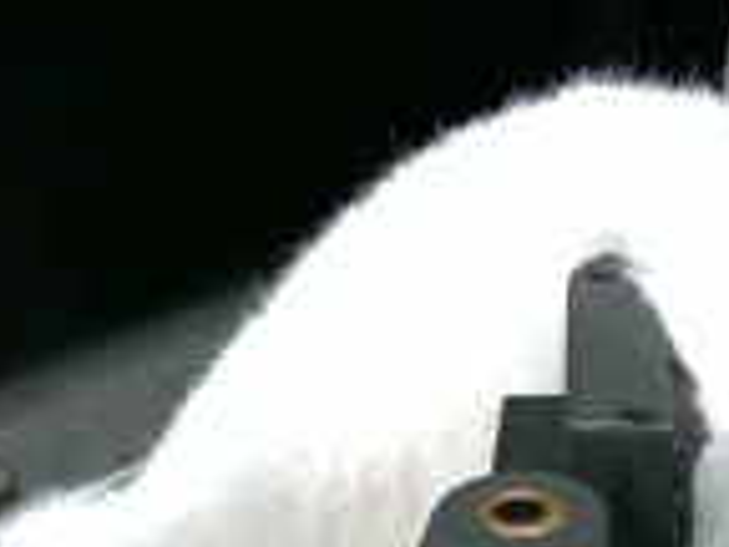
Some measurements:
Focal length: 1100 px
<question>From where the camera is, is the spot at 346,98 the more distant one compared to the spot at 139,514?
(1) Yes (2) No</question>
<answer>(1) Yes</answer>
<question>From where this photo was taken, how far away is the spot at 680,53?
(1) 2.3 m (2) 1.4 m (3) 0.9 m (4) 0.5 m</question>
<answer>(2) 1.4 m</answer>
<question>How far does the spot at 68,210 lie from the point of view of this shot?
(1) 0.8 m (2) 0.4 m (3) 1.6 m</question>
<answer>(3) 1.6 m</answer>
<question>How far is the spot at 356,108 from me, looking through this camera?
(1) 1.0 m (2) 1.7 m (3) 0.4 m (4) 0.6 m</question>
<answer>(2) 1.7 m</answer>
<question>The spot at 544,503 vs the spot at 53,473, which is nearer the lens?
(1) the spot at 53,473 (2) the spot at 544,503</question>
<answer>(2) the spot at 544,503</answer>
<question>How far is the spot at 139,514 away from the spot at 356,108?
(1) 5.8 m (2) 3.0 m (3) 0.8 m (4) 1.5 m</question>
<answer>(4) 1.5 m</answer>
<question>how far between the spot at 346,98 and the spot at 53,473
(1) 1.0 m (2) 0.7 m</question>
<answer>(2) 0.7 m</answer>
<question>Tell me how far it is between the spot at 68,210 and the spot at 544,503.
(1) 1.0 m (2) 1.6 m</question>
<answer>(2) 1.6 m</answer>
